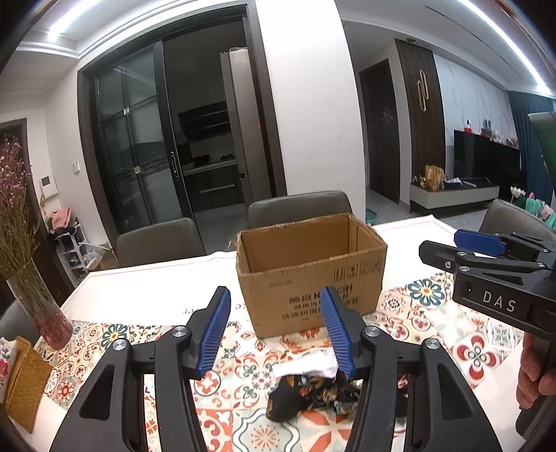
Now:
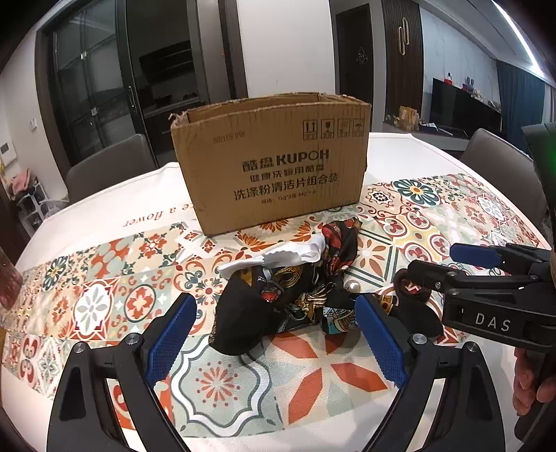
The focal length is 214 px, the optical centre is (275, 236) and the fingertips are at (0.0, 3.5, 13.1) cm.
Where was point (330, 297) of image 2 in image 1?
[339, 395]
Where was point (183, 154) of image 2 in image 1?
[247, 292]
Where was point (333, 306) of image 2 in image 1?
[340, 400]
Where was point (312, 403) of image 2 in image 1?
[323, 450]
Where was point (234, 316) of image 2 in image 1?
[283, 403]
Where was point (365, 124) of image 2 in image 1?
[382, 262]
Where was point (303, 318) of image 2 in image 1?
[323, 403]
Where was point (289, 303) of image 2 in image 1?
[316, 393]
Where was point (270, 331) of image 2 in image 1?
[302, 408]
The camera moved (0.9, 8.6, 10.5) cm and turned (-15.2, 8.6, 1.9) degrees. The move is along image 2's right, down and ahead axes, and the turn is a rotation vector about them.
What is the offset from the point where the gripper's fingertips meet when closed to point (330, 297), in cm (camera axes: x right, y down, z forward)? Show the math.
Match in image 1: (339, 395)
Lens distortion: too large to triangulate
Estimated depth: about 13.4 cm
Right of the camera: about 3.6 cm
Down from the camera: about 4.0 cm
From the fingertips = (right, down, depth) - fingertips = (3.6, 4.0, 13.4) - (0.0, 3.5, 13.1) = (3.6, 0.5, 0.3) cm
Would closing now pinch that exact spot? maybe
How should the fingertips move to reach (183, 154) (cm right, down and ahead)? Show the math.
Match in image 1: (247, 292)
Lens distortion: too large to triangulate
Estimated depth: about 19.1 cm
Right of the camera: about -9.3 cm
Down from the camera: about -8.3 cm
From the fingertips = (right, down, depth) - fingertips = (-9.3, -8.3, 19.1) - (0.0, 3.5, 13.1) = (-9.3, -11.8, 6.0) cm
Would closing now pinch that exact spot? no
